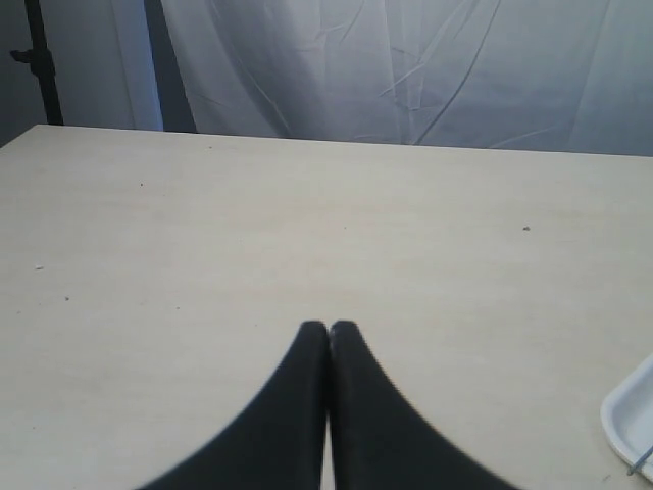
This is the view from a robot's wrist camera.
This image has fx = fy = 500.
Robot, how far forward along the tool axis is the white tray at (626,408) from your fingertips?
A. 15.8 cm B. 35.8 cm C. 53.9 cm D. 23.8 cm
A. 15.8 cm
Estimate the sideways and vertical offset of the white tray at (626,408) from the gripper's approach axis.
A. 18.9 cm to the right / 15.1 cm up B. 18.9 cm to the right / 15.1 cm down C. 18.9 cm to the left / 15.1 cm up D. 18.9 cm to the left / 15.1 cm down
B. 18.9 cm to the right / 15.1 cm down
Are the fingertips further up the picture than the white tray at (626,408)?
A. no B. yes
B. yes
